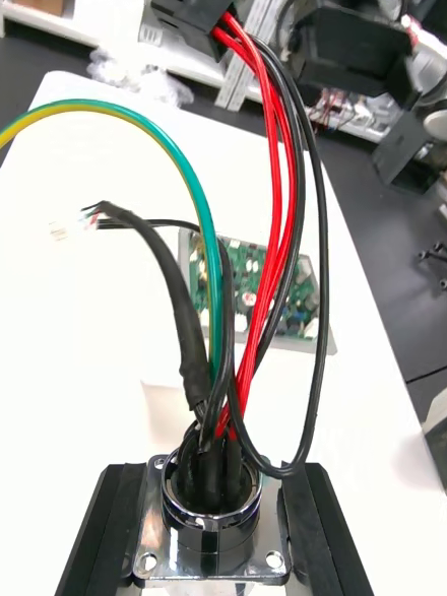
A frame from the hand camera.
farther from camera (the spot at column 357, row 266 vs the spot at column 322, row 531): The spot at column 357, row 266.
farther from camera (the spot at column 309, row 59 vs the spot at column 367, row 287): The spot at column 367, row 287.
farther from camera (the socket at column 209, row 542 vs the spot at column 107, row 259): The spot at column 107, row 259.
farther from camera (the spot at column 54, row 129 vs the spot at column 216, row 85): The spot at column 216, row 85.
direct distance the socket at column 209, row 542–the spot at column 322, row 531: 2.5 cm.
